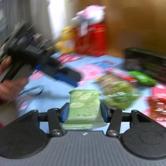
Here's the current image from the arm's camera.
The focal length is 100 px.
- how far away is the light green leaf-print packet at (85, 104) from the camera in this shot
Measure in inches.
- Approximately 5.1in.
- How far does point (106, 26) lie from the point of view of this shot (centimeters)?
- Approximately 50.4cm.
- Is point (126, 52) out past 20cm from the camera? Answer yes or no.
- Yes.
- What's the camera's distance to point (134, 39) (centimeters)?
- Approximately 41.2cm.
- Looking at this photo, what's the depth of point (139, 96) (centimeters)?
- Approximately 20.3cm.
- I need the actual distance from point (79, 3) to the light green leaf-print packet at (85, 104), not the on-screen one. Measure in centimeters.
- Approximately 78.6cm.
